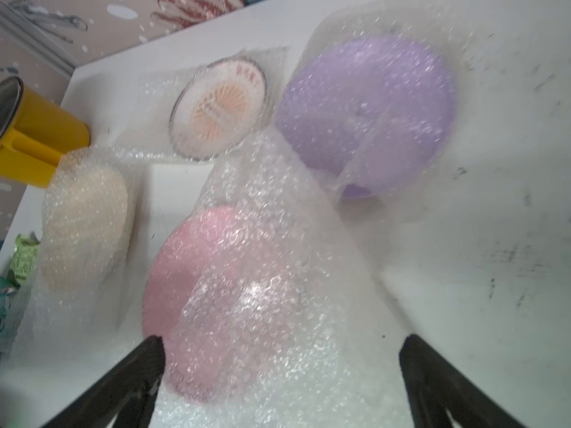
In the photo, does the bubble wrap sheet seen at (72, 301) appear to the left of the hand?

Yes.

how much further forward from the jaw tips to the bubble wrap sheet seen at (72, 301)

Approximately 7.3 in.

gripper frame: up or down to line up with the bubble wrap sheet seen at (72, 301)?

Down.

